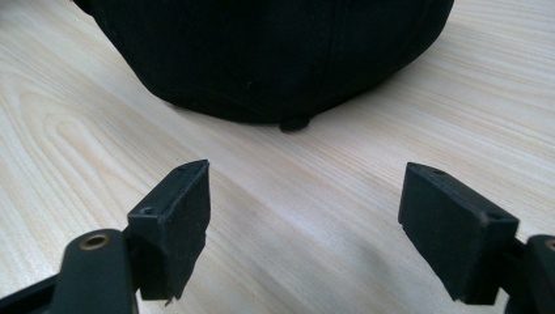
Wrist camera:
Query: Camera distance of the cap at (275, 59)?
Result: 0.125 m.
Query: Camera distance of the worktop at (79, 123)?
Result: 0.174 m.
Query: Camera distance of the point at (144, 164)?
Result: 0.150 m.
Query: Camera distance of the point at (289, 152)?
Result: 0.147 m.
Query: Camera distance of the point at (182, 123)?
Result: 0.167 m.
